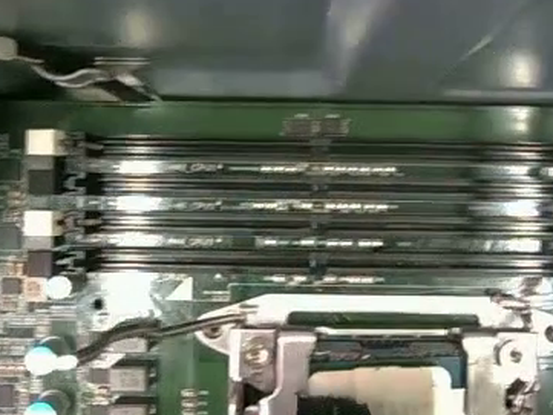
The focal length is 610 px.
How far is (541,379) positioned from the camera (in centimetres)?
17.0

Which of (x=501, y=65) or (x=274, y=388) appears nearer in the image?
(x=501, y=65)

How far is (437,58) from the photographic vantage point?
12.6 centimetres

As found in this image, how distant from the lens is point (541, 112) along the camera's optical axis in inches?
6.53

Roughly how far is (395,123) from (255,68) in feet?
0.146

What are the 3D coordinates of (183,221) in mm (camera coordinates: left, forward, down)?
(26, 170, 4)

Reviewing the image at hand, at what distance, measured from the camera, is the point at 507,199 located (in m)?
0.166

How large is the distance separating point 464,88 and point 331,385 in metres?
0.086

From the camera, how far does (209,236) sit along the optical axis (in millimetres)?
170

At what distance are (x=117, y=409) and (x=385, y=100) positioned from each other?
4.41 inches

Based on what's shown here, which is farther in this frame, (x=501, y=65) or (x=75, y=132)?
(x=75, y=132)

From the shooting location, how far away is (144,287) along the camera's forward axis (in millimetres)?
172

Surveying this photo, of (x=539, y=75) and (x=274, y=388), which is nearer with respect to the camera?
(x=539, y=75)

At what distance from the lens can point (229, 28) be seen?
4.56 inches

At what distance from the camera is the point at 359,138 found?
168 millimetres

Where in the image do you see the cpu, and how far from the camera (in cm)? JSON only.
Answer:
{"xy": [420, 408], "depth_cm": 16.3}

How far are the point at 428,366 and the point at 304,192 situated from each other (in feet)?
0.190

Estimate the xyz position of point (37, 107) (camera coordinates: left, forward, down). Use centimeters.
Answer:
(6.7, 17.3, -2.8)
